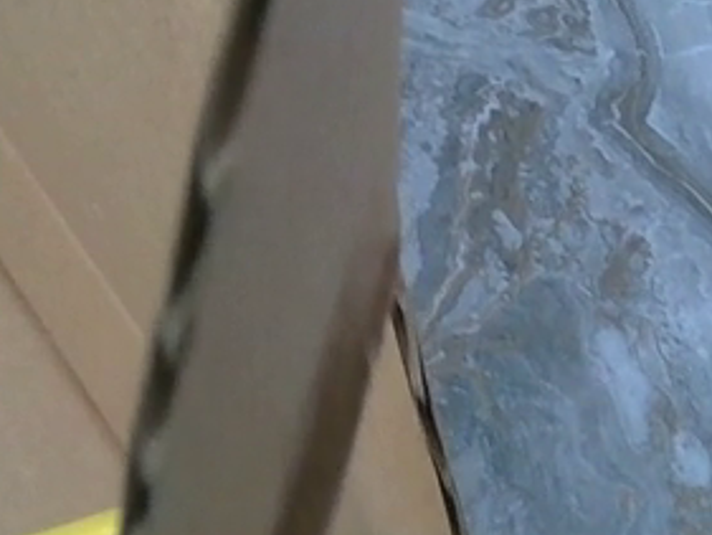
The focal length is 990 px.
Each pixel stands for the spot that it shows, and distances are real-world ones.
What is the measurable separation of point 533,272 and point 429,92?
83mm

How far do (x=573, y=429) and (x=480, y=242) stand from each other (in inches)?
2.74

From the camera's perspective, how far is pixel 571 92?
375 millimetres

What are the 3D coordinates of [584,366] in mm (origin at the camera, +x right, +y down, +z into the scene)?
(72, 31, 310)

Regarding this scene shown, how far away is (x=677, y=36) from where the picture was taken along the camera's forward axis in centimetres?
40.2

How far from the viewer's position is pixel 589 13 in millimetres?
401

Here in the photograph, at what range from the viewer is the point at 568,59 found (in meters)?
0.38

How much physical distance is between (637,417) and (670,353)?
0.090 feet

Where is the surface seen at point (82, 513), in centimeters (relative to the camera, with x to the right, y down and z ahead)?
(-6.9, 6.2, 26.7)

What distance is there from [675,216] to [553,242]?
0.05 meters

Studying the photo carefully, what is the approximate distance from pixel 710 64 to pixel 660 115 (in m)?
0.04

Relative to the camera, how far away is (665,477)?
0.964 feet

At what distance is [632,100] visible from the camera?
377 mm

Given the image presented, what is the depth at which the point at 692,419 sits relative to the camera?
0.31m

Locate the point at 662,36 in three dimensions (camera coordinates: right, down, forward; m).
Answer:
(0.129, -0.097, 0.401)

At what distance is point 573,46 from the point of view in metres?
0.39

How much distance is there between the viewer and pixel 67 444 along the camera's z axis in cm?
27.5
